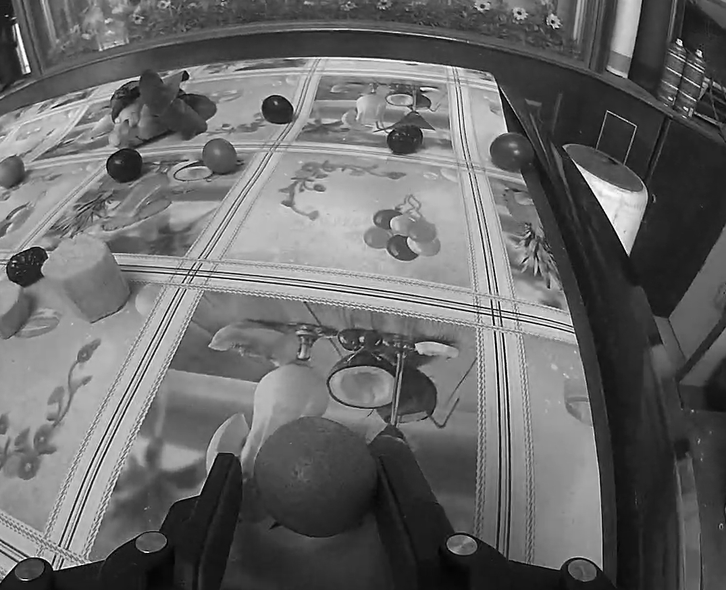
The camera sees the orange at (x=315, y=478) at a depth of 0.096 m.
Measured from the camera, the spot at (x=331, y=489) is 0.096 m away.
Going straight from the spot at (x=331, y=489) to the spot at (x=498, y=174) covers 0.258 m.
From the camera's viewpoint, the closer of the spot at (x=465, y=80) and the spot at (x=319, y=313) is the spot at (x=319, y=313).
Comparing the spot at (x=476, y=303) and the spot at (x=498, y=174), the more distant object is the spot at (x=498, y=174).
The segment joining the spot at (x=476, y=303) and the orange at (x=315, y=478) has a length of 0.118 m.
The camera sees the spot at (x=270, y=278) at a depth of 0.190 m.
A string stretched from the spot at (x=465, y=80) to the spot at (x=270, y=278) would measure 0.317 m.
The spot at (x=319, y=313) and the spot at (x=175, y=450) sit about 0.081 m from each other.
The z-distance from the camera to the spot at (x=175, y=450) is 0.126 m.
